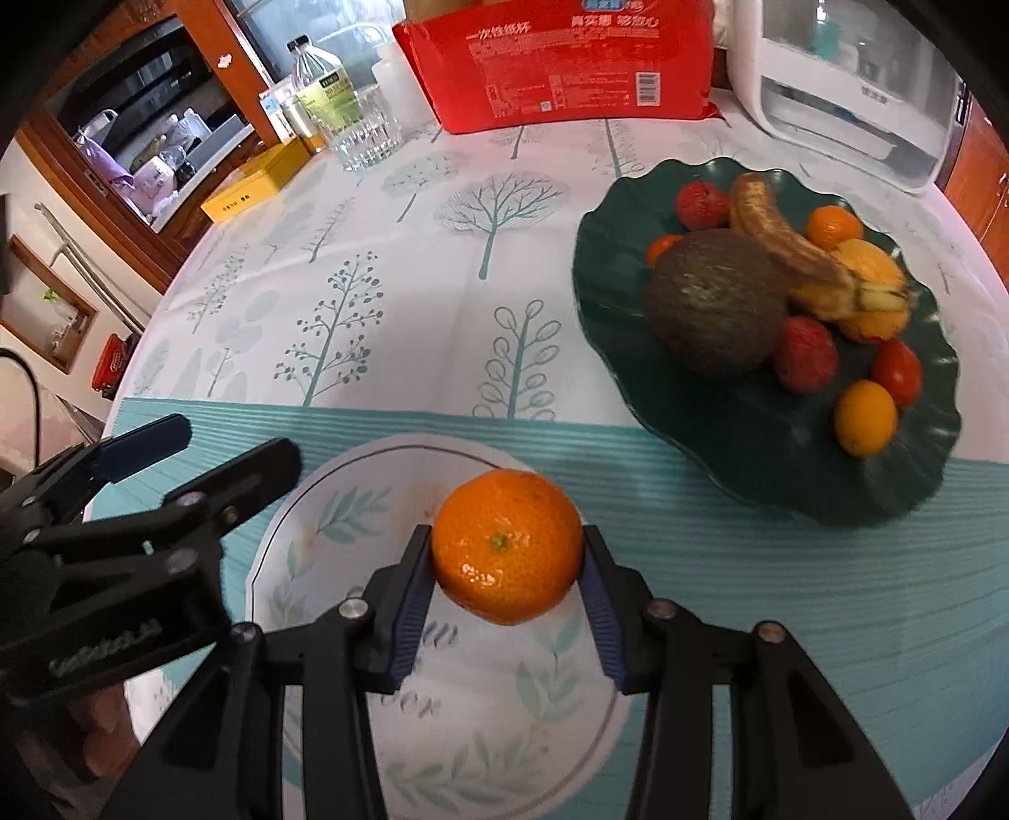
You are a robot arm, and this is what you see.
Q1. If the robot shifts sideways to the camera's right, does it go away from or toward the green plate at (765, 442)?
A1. toward

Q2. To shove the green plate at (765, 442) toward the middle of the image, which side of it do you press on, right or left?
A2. right

